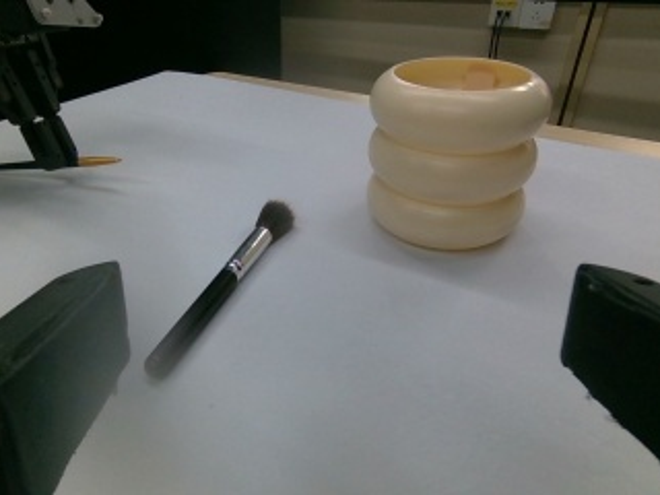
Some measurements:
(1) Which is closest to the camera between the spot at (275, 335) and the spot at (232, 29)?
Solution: The spot at (275, 335)
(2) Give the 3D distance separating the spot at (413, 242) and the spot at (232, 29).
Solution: 49.0 in
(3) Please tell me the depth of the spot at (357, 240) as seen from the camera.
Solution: 11.8 in
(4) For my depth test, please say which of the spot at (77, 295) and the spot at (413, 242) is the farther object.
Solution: The spot at (413, 242)
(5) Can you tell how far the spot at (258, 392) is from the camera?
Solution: 7.9 in
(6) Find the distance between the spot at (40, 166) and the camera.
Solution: 13.8 in
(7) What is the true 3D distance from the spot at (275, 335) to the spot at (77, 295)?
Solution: 6.5 in
